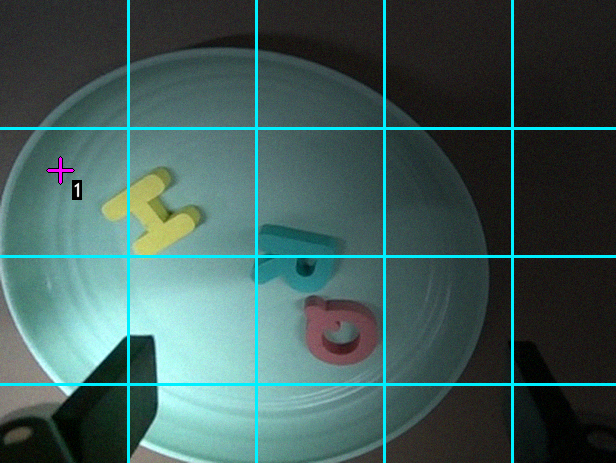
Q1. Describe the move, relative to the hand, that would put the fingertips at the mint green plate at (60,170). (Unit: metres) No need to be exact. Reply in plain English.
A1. 0.12 m to the left, 0.05 m up and 0.08 m forward to reach the mint green plate at (60,170).

